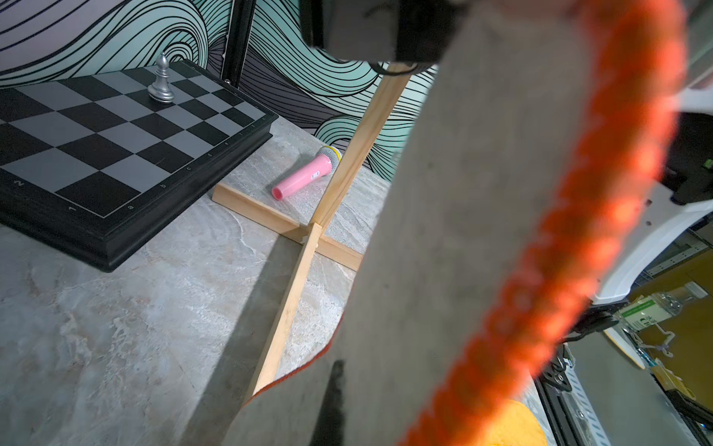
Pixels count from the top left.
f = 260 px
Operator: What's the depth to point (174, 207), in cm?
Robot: 28.3 cm.
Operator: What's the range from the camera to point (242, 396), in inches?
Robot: 8.4 in.
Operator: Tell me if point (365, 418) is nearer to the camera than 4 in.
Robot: Yes.
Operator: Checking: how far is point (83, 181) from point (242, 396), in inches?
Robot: 8.9 in.
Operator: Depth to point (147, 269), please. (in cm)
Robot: 24.1 cm.
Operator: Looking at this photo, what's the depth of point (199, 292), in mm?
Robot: 251 mm.
